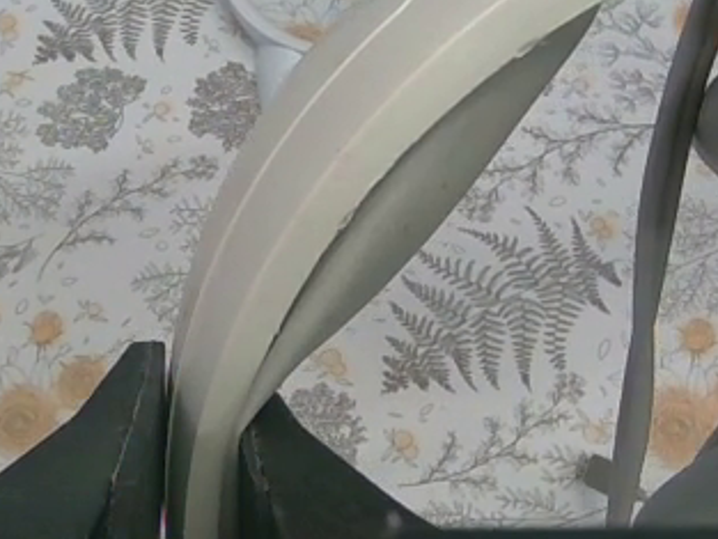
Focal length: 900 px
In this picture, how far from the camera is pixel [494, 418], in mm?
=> Approx. 524 millimeters
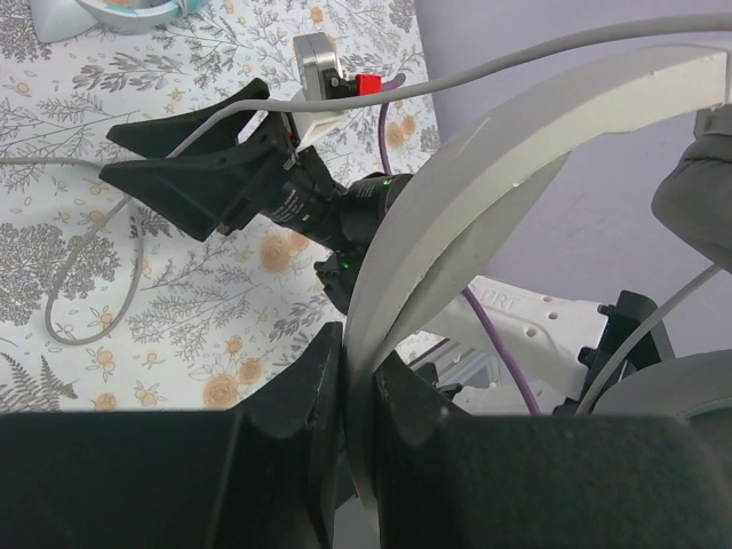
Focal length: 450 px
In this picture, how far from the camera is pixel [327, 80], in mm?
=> Approx. 300 millimeters
